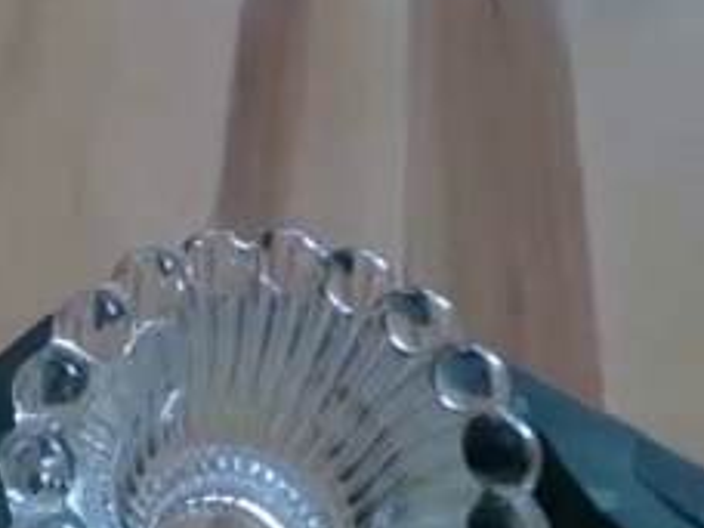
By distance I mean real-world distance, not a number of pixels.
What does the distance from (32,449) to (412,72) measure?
0.681 feet

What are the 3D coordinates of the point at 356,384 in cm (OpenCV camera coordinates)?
(0.0, 0.9, 7.8)

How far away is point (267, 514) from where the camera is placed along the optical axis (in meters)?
0.077

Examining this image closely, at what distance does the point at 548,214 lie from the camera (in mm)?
252

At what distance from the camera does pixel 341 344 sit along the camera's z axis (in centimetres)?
7.8

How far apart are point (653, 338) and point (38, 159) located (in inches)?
5.72

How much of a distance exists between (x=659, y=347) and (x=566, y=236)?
0.104ft

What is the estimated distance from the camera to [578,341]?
23.8 centimetres

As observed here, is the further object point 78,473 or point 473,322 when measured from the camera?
point 473,322

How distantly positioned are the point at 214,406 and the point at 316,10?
206 millimetres

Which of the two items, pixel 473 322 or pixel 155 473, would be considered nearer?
pixel 155 473

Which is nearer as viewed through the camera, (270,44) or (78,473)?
(78,473)

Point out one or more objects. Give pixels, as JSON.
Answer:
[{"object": "clear glass candle holder", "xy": [251, 480]}]

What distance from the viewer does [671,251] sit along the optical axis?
0.838ft

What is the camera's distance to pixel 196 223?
22.8 centimetres

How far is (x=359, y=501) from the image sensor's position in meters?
0.078

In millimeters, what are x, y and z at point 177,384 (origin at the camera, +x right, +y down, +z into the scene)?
(-13, 9, 76)

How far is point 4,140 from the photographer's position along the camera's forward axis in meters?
0.227
